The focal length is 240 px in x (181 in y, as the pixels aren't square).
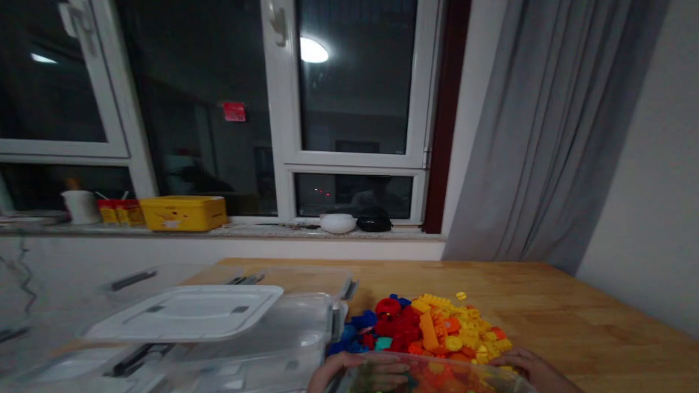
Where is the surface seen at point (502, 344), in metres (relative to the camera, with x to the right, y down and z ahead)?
(0.296, 0.386, 0.384)

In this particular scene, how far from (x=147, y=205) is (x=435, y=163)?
100.6 cm

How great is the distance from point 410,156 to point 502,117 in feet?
1.192

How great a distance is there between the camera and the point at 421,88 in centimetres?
93.4

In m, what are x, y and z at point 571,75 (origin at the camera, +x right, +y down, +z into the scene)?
(0.664, -0.486, 0.667)

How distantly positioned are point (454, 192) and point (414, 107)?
46.6cm

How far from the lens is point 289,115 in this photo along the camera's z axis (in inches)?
38.67

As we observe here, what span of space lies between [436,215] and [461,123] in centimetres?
44.0

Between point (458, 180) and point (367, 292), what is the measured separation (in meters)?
0.599

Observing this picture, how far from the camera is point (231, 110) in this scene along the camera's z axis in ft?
3.451

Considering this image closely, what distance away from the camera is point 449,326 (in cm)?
43.4

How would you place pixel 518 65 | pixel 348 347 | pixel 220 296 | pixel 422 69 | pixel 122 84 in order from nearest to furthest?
pixel 348 347 → pixel 220 296 → pixel 518 65 → pixel 422 69 → pixel 122 84

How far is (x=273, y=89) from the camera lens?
3.211 ft

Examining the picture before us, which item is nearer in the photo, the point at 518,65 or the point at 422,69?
the point at 518,65

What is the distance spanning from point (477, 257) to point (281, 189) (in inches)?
35.11

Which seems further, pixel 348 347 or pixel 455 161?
pixel 455 161

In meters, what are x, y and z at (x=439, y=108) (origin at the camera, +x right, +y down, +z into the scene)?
(0.318, -0.406, 0.834)

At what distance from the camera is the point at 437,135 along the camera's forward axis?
2.781 ft

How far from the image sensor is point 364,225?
3.022 feet

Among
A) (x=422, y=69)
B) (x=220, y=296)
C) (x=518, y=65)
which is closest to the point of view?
(x=220, y=296)

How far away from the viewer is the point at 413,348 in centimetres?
39.9

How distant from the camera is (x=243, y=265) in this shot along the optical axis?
832mm

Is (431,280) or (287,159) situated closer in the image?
(431,280)
